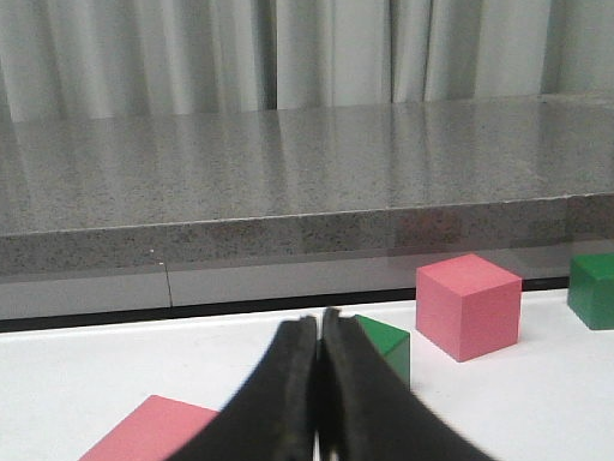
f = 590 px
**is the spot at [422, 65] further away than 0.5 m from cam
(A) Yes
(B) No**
(A)

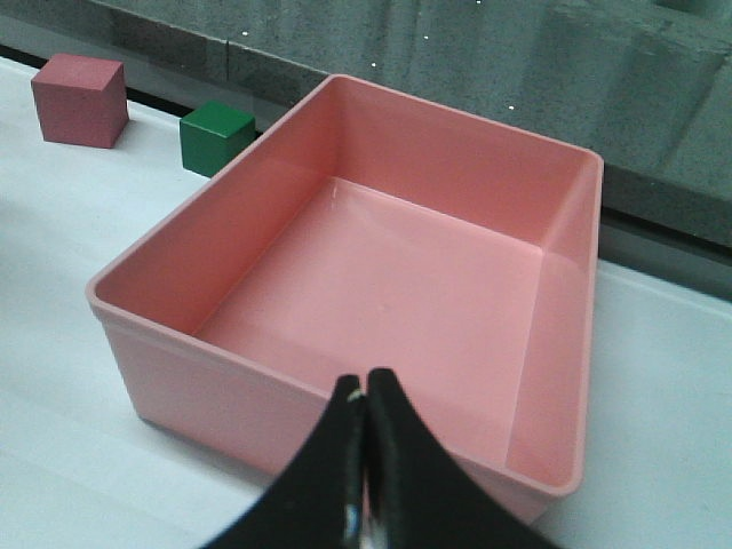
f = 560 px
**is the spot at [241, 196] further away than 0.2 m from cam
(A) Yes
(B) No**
(A)

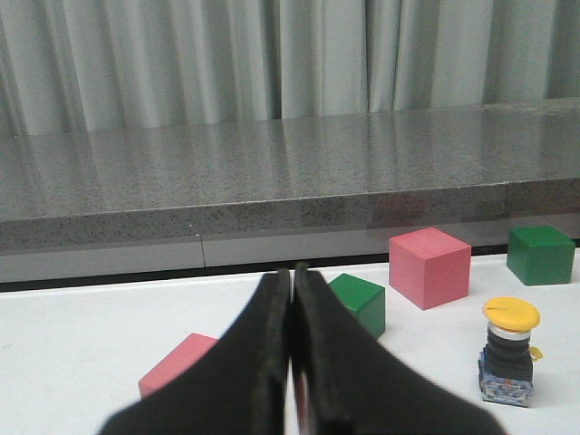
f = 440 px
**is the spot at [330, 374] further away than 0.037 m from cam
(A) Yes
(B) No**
(A)

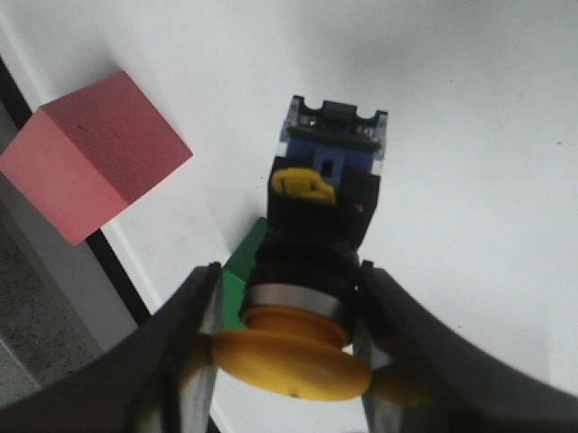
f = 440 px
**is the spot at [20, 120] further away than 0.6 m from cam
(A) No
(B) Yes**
(A)

